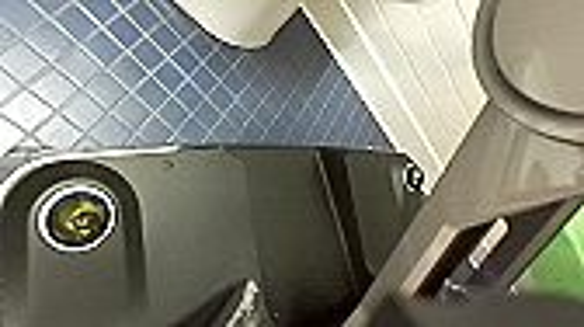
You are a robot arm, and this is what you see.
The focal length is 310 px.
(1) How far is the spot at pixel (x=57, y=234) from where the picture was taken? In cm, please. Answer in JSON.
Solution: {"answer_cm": 24.0}
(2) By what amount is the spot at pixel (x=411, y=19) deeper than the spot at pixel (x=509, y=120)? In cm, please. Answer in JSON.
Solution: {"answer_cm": 56.5}
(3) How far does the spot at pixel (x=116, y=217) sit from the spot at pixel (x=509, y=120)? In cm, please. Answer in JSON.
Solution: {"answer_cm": 31.1}
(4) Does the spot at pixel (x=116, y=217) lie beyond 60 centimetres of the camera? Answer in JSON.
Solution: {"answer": false}
